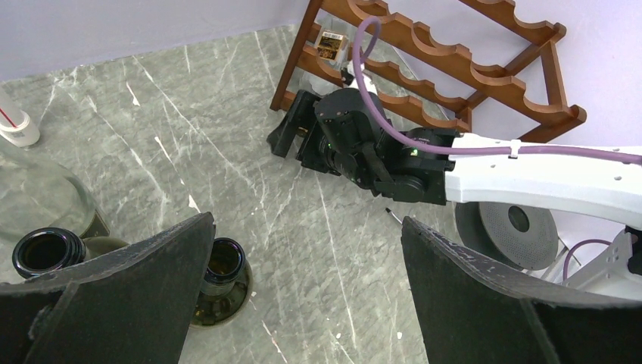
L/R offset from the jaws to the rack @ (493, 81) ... 0.251 m right
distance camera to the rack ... 0.463 m
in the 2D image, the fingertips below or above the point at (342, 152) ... below
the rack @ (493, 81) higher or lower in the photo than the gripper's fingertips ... higher
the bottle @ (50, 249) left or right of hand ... left
